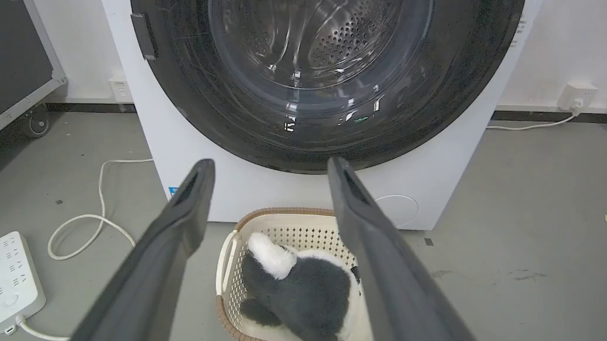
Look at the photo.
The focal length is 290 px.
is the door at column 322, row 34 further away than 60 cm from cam no
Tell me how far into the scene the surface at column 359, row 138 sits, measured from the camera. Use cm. 46.3
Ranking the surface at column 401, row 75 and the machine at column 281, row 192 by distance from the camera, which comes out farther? machine at column 281, row 192
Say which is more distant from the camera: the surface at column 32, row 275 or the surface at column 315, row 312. surface at column 32, row 275
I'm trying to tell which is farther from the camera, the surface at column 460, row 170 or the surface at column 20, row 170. surface at column 20, row 170
